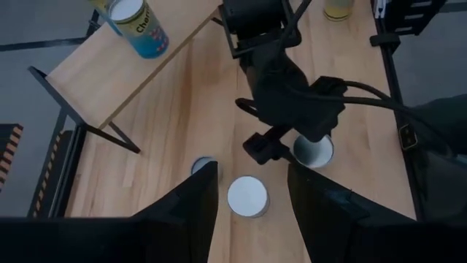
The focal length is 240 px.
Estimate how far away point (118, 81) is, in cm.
45.2
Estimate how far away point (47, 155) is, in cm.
157.1
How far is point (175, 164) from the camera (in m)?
0.530
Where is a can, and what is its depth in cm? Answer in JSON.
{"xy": [132, 15], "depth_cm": 36.9}
